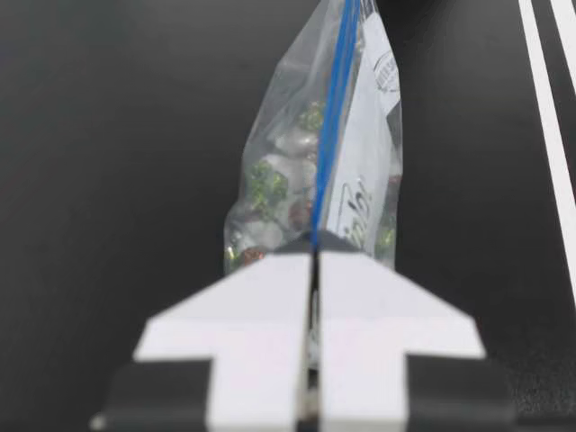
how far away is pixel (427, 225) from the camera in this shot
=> About 314 millimetres.
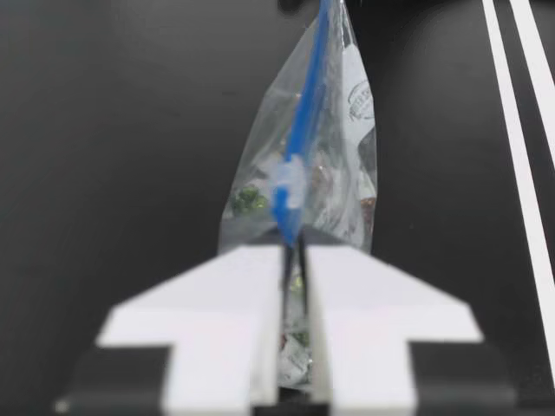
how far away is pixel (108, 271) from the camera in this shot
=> About 292 millimetres.
